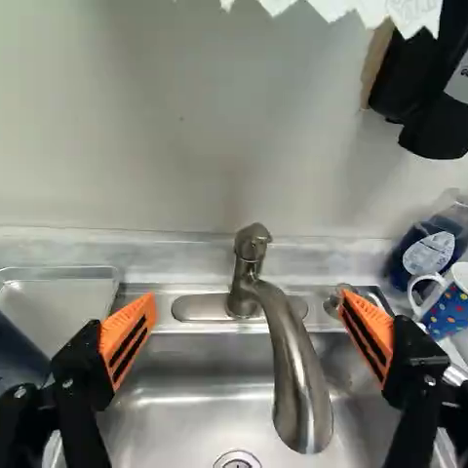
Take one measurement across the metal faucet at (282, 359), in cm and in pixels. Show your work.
Real size ≈ 23.5 cm
Endpoints: (235, 236), (318, 451)
Apparent size = √((318 − 235)² + (451 − 236)²) = 230 px
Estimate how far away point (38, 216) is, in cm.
40.5
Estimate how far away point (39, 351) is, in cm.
32.2
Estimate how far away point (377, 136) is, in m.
0.343
